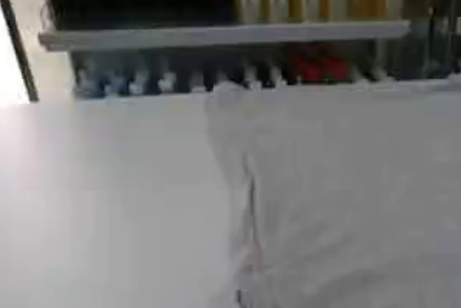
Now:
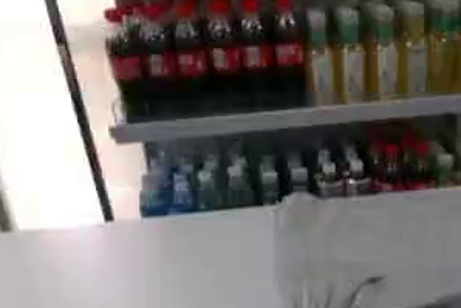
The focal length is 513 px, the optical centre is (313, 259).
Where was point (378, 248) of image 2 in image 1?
[285, 121]
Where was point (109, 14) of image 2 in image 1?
out of view
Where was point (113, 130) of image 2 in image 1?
[42, 37]
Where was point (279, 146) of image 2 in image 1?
[207, 64]
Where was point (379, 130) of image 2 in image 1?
[302, 53]
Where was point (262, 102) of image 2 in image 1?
[191, 17]
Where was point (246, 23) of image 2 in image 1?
out of view
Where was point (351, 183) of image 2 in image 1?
hidden
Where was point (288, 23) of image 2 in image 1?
out of view
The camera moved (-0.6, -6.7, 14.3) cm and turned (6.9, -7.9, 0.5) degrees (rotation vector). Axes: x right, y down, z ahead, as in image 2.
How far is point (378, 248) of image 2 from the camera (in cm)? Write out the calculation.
Same point in image 1: (285, 121)
Lens distortion: small
Without the rotation = (285, 121) rotated by (-6.9, 7.9, -0.5) degrees = (355, 185)
Shift in y = 185 - 248 = -63 px
Pixels from centre = 185 - 259 = -74 px
Depth = (focal length × move down - pixels from centre × move ahead) / shift = (513 × (-6.7) - (-74) × 14.3) / (-63) = (-3437.1 - (-1058.2)) / (-63) = -2378.9 / (-63) = 37.8 cm
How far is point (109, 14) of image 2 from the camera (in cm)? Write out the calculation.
Same point in image 1: out of view, so can't triangulate
Depth ≈ 107.9 cm
